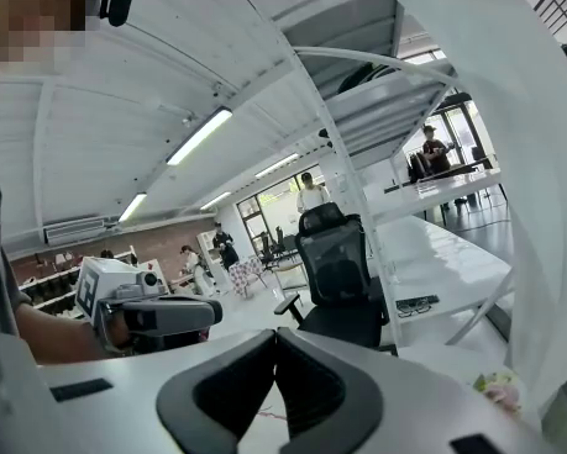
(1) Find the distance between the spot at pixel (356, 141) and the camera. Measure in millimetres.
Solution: 1115 millimetres
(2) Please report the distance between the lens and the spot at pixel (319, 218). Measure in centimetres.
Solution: 128.8 centimetres
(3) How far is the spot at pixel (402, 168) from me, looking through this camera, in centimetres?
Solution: 432.5 centimetres
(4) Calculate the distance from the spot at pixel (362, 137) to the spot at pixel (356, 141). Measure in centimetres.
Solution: 5.2 centimetres
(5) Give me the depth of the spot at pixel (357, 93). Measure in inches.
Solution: 21.2 inches
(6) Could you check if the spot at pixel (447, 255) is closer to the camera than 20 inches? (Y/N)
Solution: N
